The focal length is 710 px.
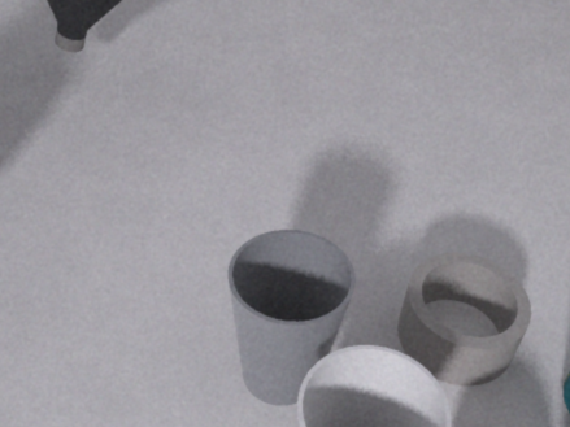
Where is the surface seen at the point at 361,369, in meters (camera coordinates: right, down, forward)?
(0.050, 0.101, 0.456)

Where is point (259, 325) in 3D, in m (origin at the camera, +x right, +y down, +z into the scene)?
(-0.016, 0.070, 0.446)

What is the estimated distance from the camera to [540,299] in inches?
24.11

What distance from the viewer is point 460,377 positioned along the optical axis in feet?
1.753

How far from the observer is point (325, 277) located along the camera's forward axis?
0.504 m

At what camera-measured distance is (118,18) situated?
912mm

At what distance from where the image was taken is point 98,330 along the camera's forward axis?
56.0 cm

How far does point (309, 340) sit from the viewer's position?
453 millimetres

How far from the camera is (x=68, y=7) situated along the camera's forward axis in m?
0.711

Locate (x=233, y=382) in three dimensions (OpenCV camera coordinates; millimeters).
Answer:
(-38, 126, 533)

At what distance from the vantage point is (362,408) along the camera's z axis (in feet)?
1.566

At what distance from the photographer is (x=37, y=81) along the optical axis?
79.8cm
